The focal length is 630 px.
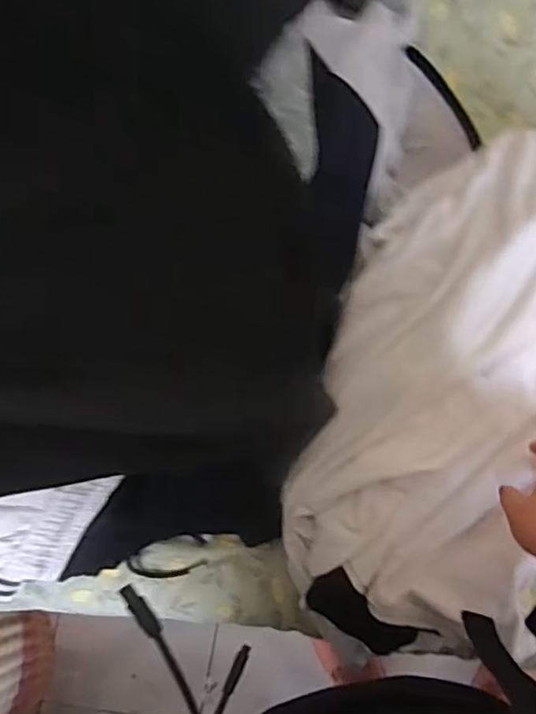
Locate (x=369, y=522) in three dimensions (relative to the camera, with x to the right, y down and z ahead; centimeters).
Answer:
(10.1, 16.4, 58.6)

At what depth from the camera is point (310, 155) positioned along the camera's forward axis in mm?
592

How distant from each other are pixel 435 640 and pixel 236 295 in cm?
42.2

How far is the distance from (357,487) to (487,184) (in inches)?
13.23

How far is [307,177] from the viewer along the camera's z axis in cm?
57.6

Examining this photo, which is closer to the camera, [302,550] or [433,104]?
[302,550]

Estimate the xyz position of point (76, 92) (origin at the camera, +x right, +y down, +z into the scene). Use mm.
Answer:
(-110, -158, 484)

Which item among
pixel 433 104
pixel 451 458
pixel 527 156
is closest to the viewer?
pixel 451 458

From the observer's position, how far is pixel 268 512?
2.170ft

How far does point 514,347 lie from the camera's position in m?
0.599

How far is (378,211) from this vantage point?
719 millimetres

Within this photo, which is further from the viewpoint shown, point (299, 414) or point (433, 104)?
point (433, 104)

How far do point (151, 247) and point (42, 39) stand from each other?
0.136 metres

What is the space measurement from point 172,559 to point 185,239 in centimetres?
35.1

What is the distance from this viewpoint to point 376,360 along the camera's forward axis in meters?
0.590

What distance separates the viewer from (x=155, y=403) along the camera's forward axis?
1.880ft

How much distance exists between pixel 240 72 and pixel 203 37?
0.034m

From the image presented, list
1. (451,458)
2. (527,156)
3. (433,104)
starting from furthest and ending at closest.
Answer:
(433,104)
(527,156)
(451,458)

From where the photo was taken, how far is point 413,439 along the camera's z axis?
1.920ft

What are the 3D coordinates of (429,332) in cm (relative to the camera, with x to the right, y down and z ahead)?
(15.6, -1.9, 58.5)

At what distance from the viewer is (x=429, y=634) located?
64.0cm

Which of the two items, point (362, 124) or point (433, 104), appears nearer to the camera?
point (362, 124)

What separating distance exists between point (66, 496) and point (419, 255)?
396mm
